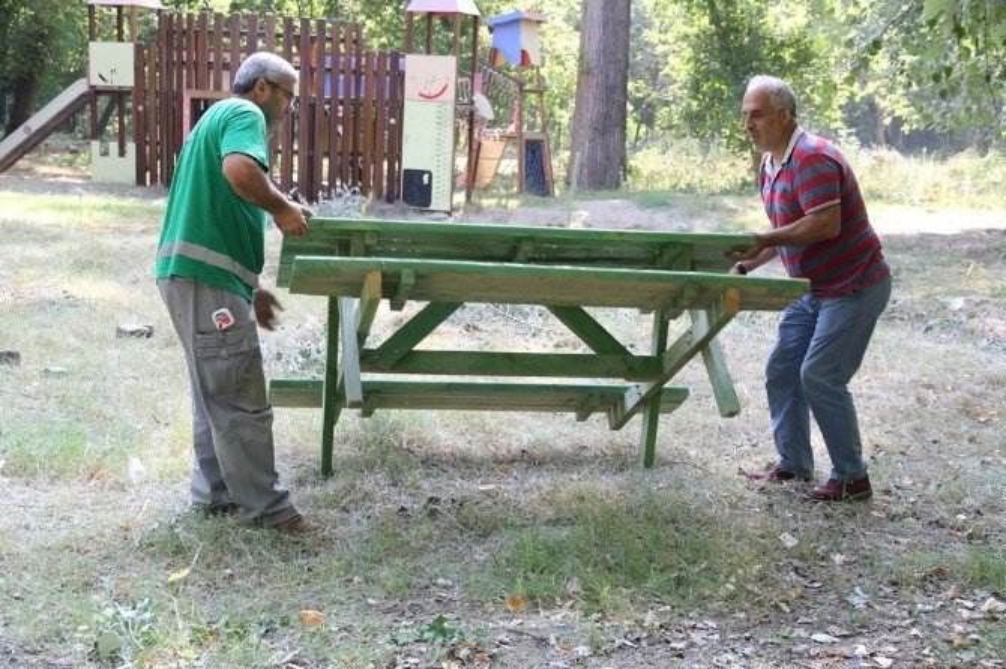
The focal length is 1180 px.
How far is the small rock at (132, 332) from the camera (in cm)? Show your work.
Opposite edges: (115, 331), (154, 331)
Real size ≈ 25.7 cm
Size in pixels = 154 - 115 = 39 px
Depth = focal length * real size / size in pixels = 1180 * 25.7 / 39 = 777.6 cm
